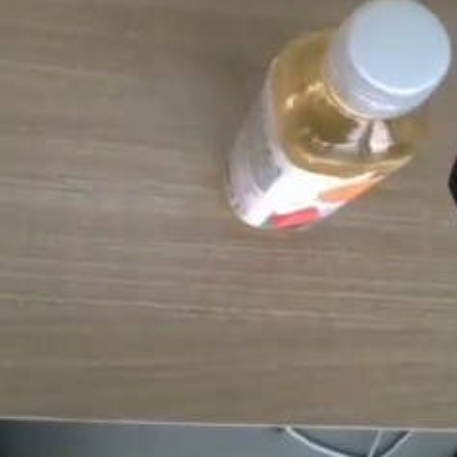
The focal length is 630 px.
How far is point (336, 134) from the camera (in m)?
0.24
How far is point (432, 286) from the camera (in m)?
0.38
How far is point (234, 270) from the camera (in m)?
0.37
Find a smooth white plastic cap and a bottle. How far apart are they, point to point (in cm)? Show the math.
Smooth white plastic cap: at (388, 58), depth: about 21.1 cm
Bottle: at (332, 132), depth: about 24.1 cm
Offset across the image: about 2.4 cm
Depth offset = 24.1 - 21.1 = 3.0 cm
Total distance = sqrt(offset across the image^2 + depth offset^2) = sqrt(2.4^2 + 3.0^2) = 3.8 cm
